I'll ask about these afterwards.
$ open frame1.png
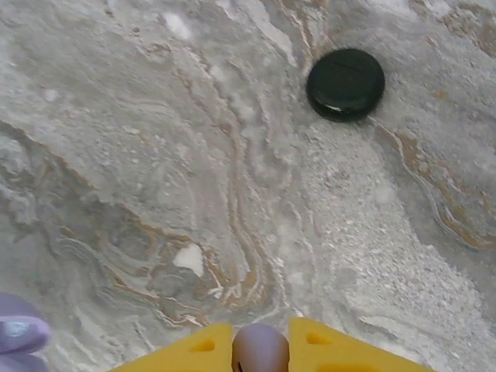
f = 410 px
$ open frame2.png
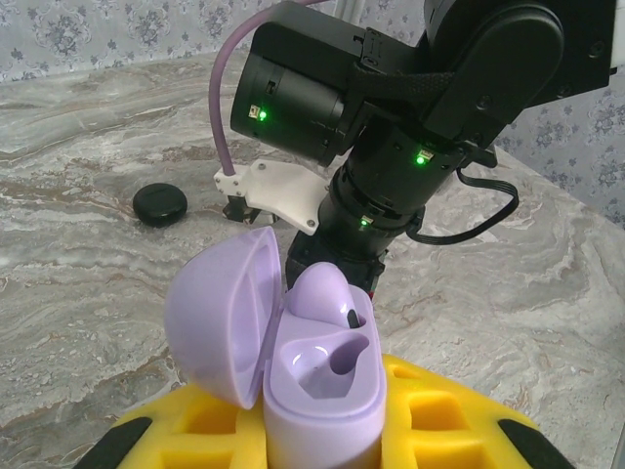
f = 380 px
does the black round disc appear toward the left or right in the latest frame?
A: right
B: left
B: left
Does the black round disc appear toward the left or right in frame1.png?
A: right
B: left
A: right
